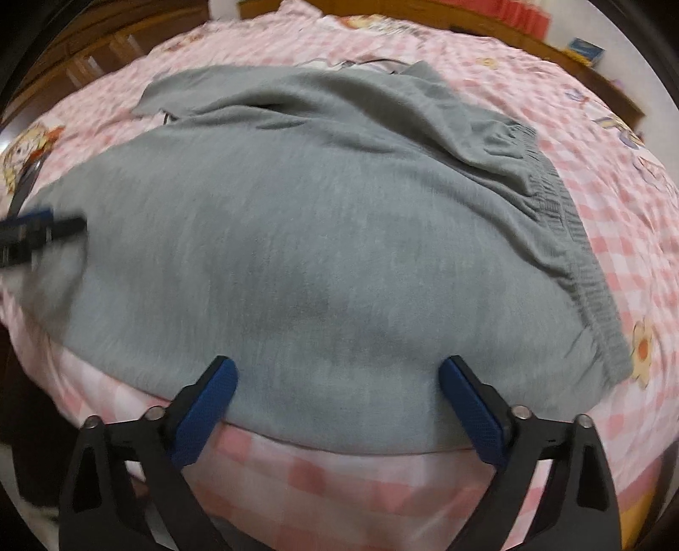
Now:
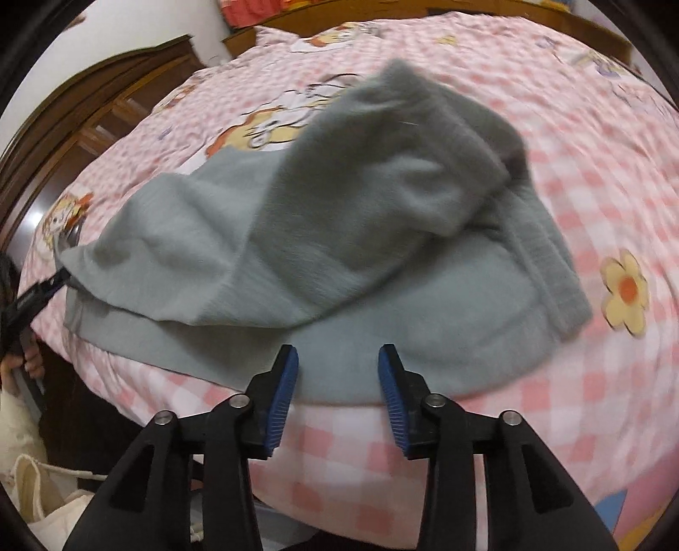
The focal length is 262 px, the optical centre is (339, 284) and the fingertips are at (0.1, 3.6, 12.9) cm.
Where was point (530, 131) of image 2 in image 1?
[577, 183]
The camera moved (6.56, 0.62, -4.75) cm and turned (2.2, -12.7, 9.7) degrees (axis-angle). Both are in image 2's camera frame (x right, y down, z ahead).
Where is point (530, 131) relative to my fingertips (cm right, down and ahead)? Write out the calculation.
Match in image 1: (577, 183)
Lens distortion: too large to triangulate
Depth: about 15.4 cm
Right of the camera: about 16.9 cm
Down from the camera: about -13.6 cm
Offset = (right, down, depth) - fingertips = (16.9, -13.6, 15.4) - (0.1, 3.6, 12.9) = (16.8, -17.2, 2.5) cm
Would closing now pinch that exact spot? no
